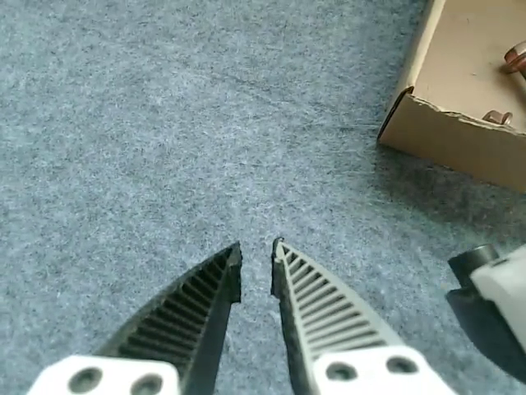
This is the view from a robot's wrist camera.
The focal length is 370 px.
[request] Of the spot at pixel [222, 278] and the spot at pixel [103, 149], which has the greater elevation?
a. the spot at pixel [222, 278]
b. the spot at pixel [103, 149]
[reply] a. the spot at pixel [222, 278]
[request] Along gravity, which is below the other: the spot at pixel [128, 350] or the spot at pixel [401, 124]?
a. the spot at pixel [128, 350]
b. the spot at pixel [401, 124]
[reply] b. the spot at pixel [401, 124]
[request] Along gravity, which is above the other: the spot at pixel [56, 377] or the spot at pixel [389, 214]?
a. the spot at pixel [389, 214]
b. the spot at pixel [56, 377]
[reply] b. the spot at pixel [56, 377]
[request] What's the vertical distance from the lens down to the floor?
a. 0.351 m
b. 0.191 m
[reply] b. 0.191 m
